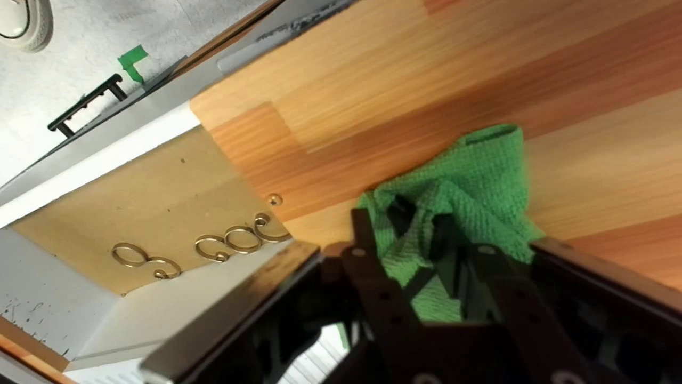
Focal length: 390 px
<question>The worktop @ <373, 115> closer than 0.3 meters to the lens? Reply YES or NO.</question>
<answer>YES</answer>
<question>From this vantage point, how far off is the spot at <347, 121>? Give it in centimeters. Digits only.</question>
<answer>16.6</answer>
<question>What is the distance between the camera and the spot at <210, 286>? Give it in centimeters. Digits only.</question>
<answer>36.7</answer>
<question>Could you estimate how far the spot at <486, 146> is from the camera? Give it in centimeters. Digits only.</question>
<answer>15.4</answer>
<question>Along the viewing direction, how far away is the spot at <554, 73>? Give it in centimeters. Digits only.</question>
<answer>14.0</answer>
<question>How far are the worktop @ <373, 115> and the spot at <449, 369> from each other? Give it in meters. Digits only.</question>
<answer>0.109</answer>
